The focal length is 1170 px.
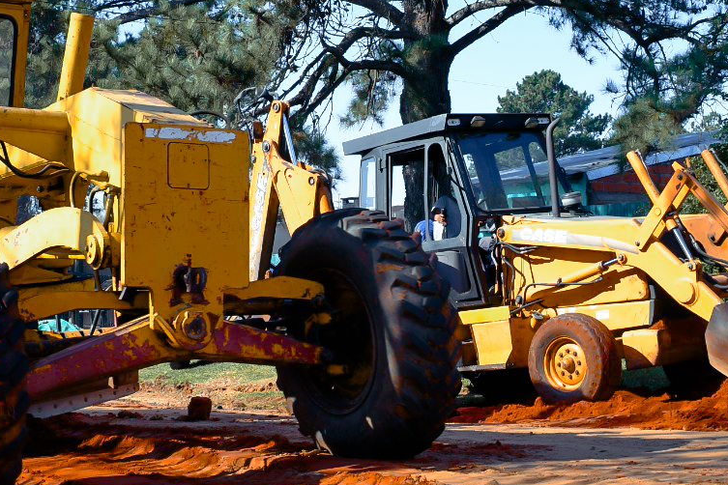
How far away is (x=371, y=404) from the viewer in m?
7.09

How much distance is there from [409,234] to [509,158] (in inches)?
209

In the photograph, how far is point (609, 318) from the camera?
11245mm

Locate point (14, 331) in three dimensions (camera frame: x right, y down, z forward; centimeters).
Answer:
(-168, 43, 556)

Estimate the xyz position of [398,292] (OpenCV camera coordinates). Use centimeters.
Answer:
(20, 29, 693)

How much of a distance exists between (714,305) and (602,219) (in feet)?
6.00

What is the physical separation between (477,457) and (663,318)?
400cm

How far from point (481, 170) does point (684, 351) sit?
272 cm

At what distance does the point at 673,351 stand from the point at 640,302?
52 centimetres

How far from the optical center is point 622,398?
10.9m

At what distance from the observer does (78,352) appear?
20.0 ft

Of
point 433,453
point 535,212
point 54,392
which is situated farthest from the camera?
point 535,212

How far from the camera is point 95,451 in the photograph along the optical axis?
863cm

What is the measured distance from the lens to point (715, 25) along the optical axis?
1713 cm

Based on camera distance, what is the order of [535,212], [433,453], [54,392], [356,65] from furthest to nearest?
1. [356,65]
2. [535,212]
3. [433,453]
4. [54,392]

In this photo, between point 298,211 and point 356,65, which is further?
point 356,65

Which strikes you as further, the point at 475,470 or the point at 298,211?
the point at 298,211

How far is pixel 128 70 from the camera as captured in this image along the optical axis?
1803 centimetres

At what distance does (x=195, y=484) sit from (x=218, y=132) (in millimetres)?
2085

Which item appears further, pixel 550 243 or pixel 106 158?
pixel 550 243

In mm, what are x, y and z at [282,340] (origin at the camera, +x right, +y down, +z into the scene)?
(-481, 576, 6914)

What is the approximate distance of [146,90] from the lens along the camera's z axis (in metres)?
17.3

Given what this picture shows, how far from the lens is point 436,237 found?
12.2 meters
